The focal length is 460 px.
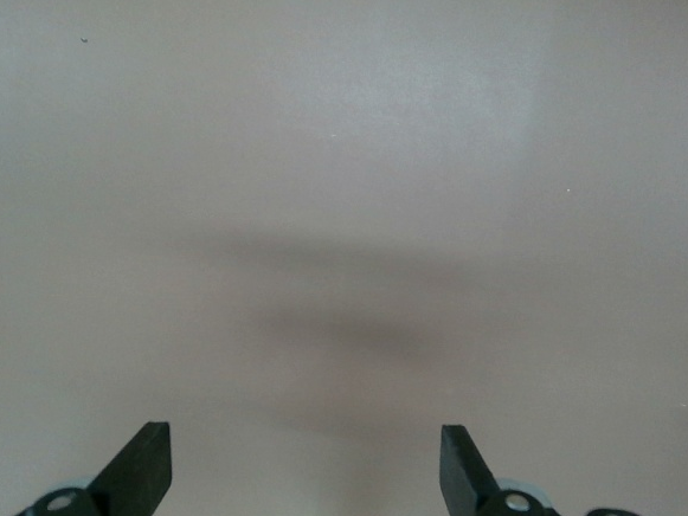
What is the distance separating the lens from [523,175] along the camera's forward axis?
1.698ft

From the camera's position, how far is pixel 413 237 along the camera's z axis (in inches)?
21.36

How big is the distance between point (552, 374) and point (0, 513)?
828 millimetres

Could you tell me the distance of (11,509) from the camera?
2.241 feet

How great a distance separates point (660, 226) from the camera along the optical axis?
0.519 metres

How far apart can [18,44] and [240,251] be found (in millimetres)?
351

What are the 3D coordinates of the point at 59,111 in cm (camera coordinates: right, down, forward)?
(-34.0, -17.5, 53.9)

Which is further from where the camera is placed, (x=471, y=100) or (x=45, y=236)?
(x=45, y=236)

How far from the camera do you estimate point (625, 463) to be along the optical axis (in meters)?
0.588

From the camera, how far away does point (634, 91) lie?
19.27 inches

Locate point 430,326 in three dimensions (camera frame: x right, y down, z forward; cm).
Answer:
(10.6, 8.4, 56.6)

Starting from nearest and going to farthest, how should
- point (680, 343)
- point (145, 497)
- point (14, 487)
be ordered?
point (145, 497) < point (680, 343) < point (14, 487)

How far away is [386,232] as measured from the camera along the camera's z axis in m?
0.544

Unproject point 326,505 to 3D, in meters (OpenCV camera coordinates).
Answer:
(-0.025, 0.348, 0.637)

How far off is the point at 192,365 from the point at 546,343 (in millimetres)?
451

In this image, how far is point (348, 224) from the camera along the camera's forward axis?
0.545 metres

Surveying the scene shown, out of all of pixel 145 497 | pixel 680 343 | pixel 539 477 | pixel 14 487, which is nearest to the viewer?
pixel 145 497

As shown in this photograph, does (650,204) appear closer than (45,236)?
Yes

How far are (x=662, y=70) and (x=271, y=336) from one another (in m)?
0.529

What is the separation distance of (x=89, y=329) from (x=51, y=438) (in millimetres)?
190

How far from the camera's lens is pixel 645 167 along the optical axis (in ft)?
1.660

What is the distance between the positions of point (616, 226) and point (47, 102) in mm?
680

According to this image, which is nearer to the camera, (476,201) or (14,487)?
(476,201)
